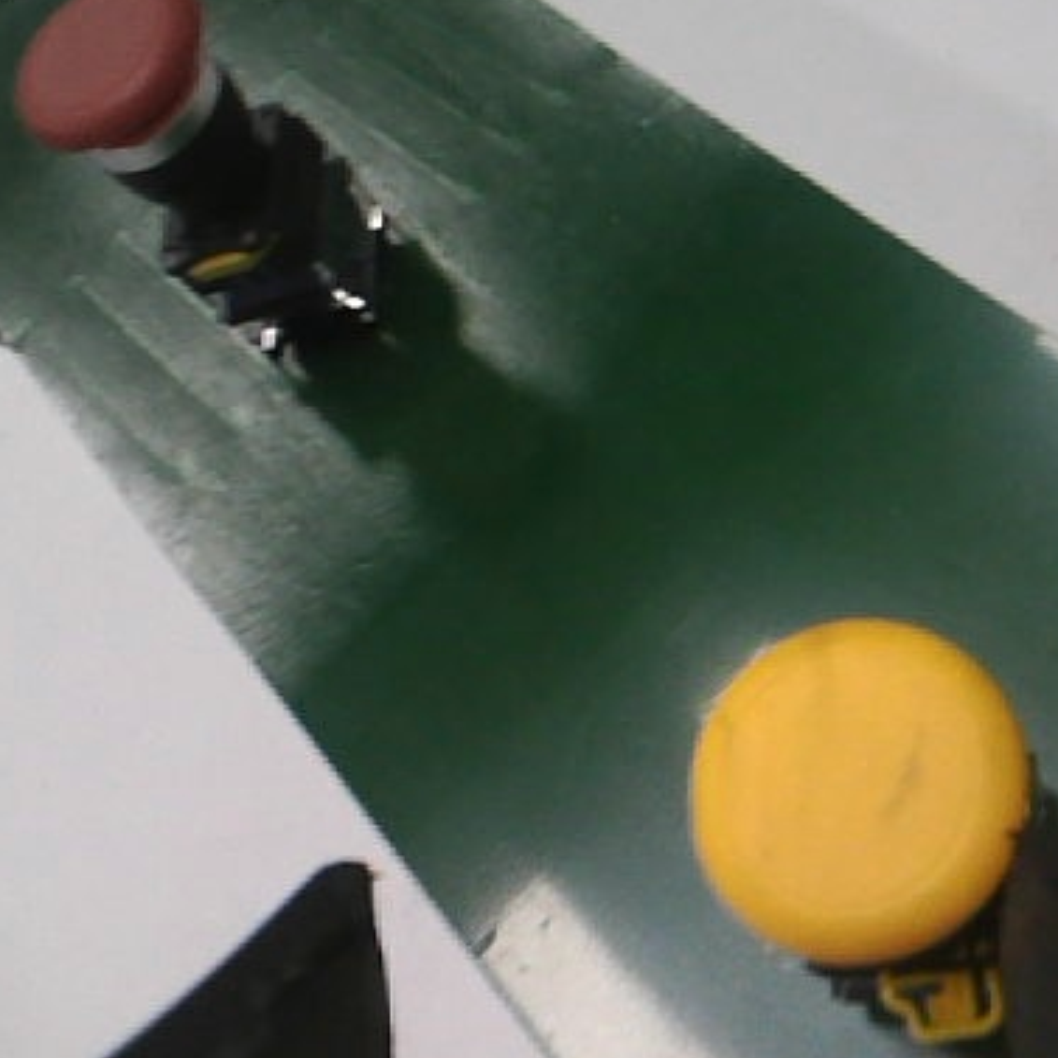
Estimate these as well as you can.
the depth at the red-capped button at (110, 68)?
241 mm or so.
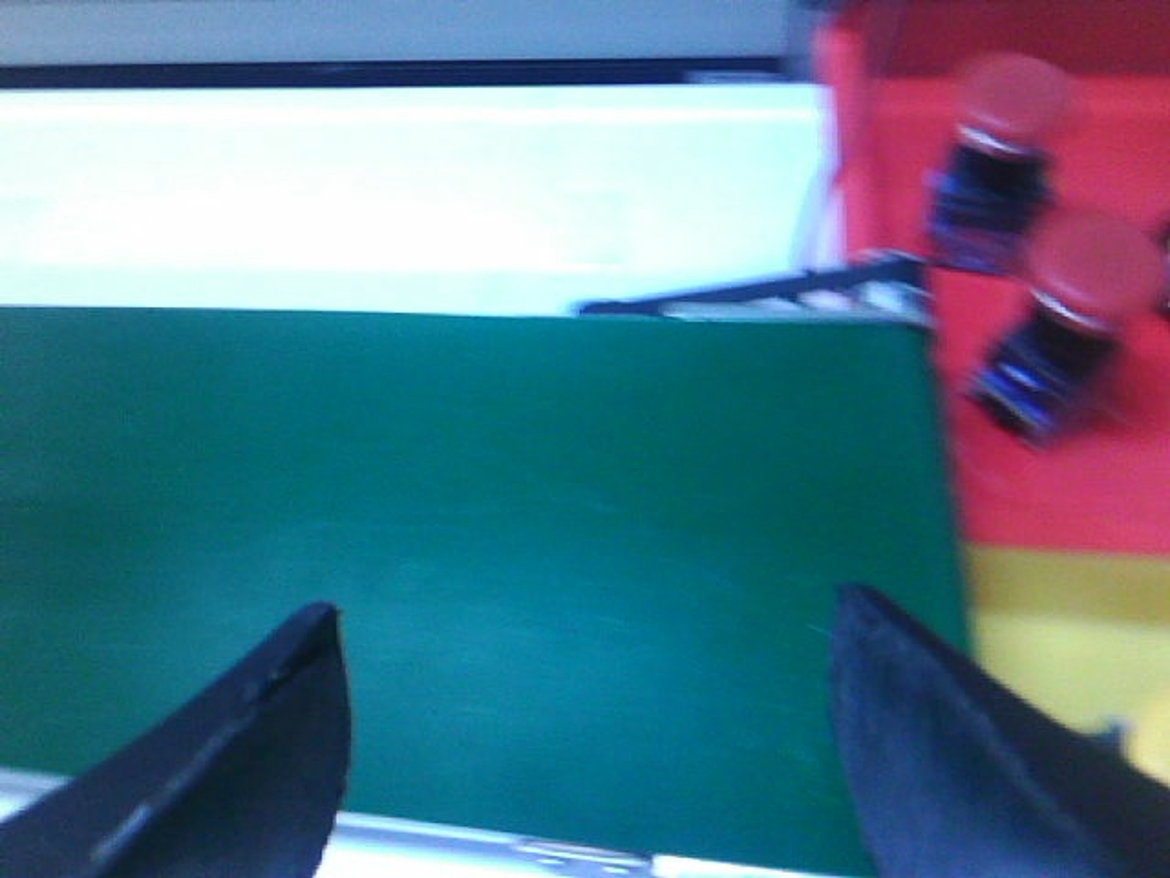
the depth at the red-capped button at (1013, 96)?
297 mm or so.
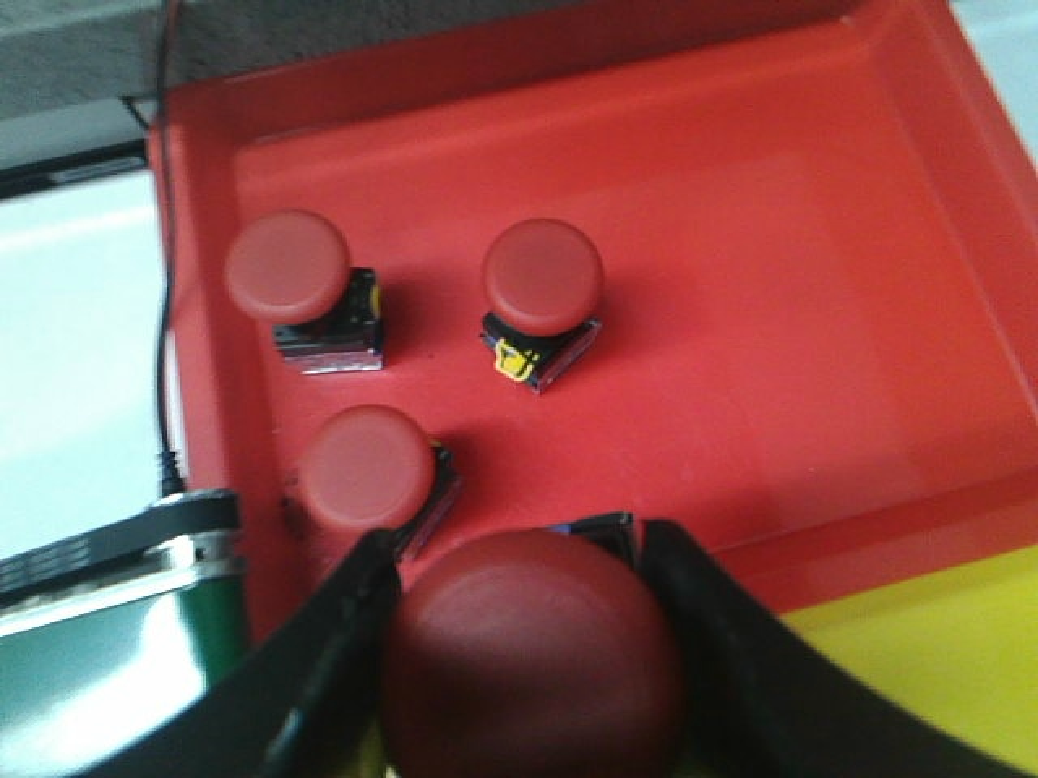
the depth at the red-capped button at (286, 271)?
248 mm or so.
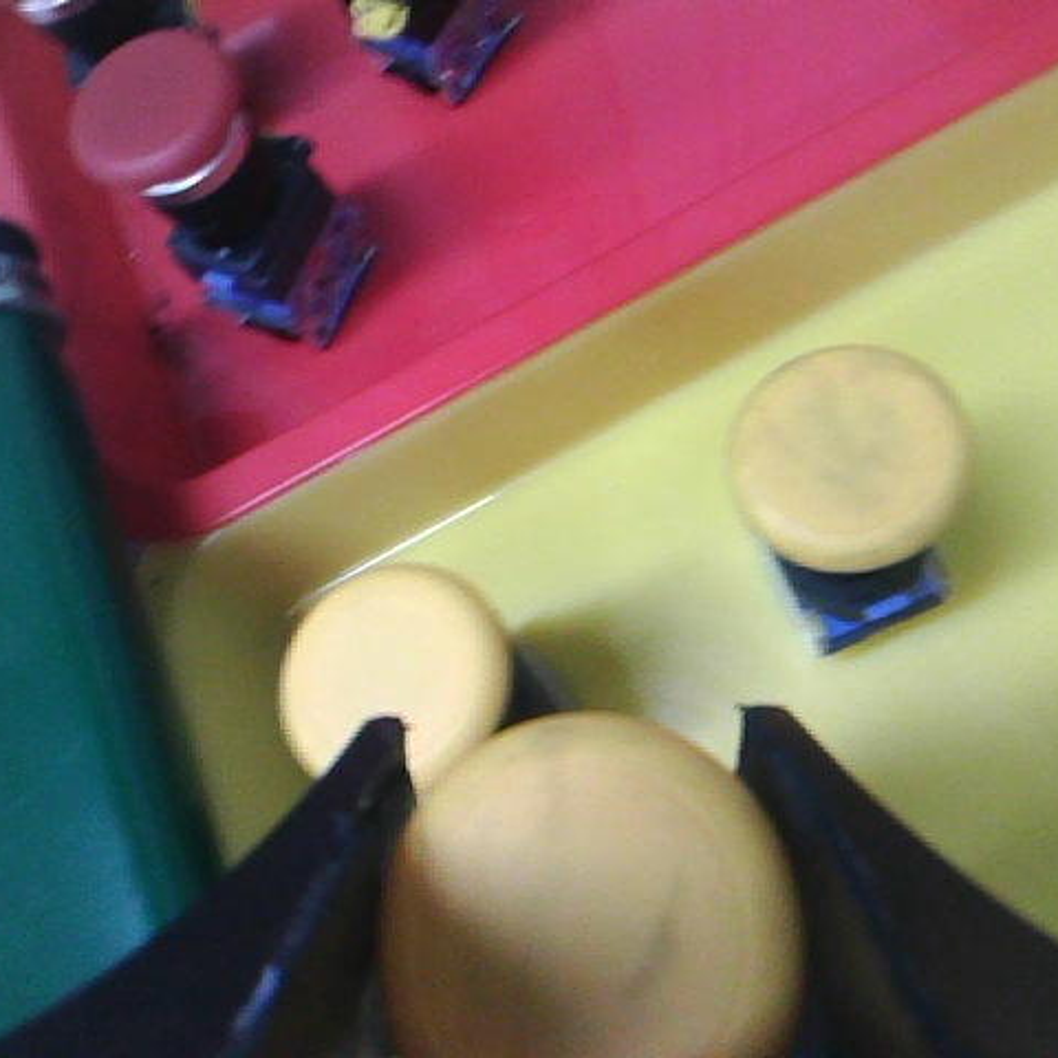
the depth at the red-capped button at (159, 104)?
222 mm or so.
